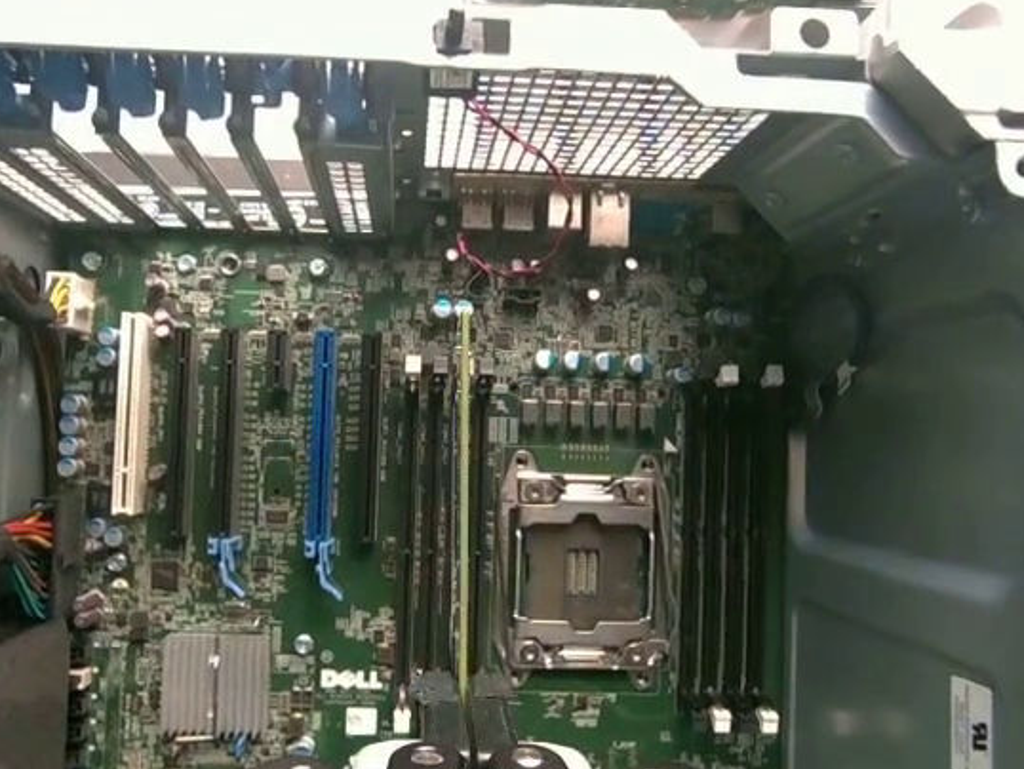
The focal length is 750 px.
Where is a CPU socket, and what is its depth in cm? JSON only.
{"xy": [581, 573], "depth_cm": 33.2}
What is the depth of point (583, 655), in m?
0.328
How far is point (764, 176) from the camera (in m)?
0.276
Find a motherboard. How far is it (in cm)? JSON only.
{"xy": [374, 469], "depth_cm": 33.0}
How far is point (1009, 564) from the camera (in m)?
0.215
